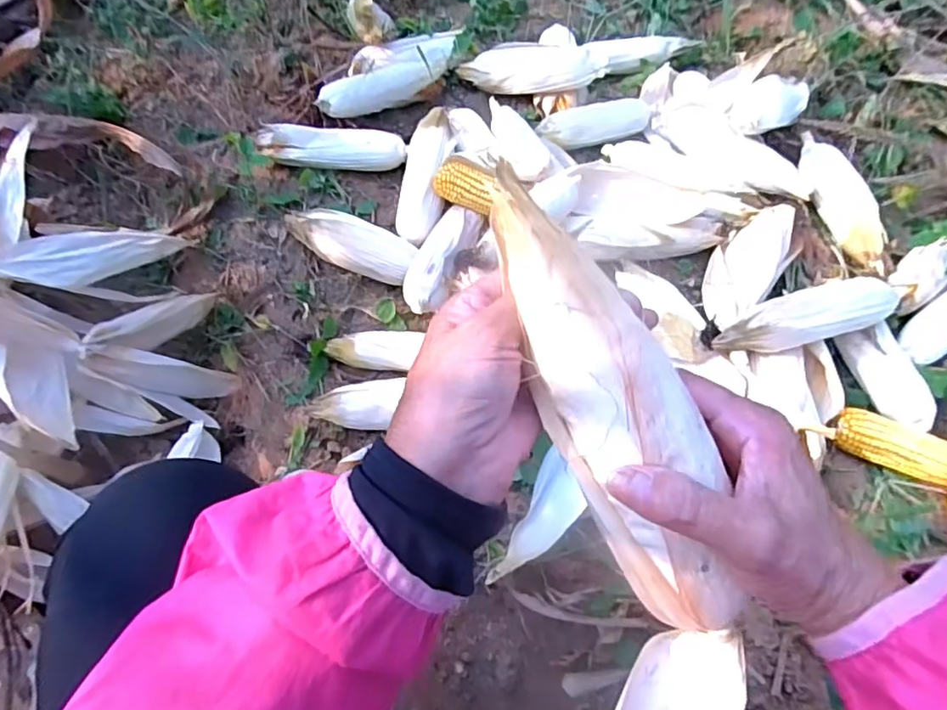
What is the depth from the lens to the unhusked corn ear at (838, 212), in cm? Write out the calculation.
Opposite edges: (803, 131), (885, 274)
Real size across the line of sight ≈ 22.7 cm
Apparent size = √((885 - 803)² + (274 - 131)²) = 165 px
Focal length ≈ 580 px
Distance from the camera = focal length × real size / apparent size = 580 × 22.7 / 165 = 79.8 cm
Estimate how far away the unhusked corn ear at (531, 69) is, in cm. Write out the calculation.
Opposite edges: (456, 72), (605, 66)
Real size across the line of sight ≈ 23.8 cm
Apparent size = √((605 - 456)² + (72 - 66)²) = 149 px
Distance from the camera = focal length × real size / apparent size = 580 × 23.8 / 149 = 92.6 cm
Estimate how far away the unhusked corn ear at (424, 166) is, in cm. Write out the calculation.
Opposite edges: (438, 107), (413, 243)
Real size across the line of sight ≈ 20.8 cm
Apparent size = √((438 - 413)² + (243 - 107)²) = 138 px
Distance from the camera = focal length × real size / apparent size = 580 × 20.8 / 138 = 87.4 cm
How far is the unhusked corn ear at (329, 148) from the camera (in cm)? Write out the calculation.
Opposite edges: (254, 143), (406, 152)
Real size across the line of sight ≈ 23.4 cm
Apparent size = √((406 - 254)² + (152 - 143)²) = 152 px
Distance from the camera = focal length × real size / apparent size = 580 × 23.4 / 152 = 89.3 cm
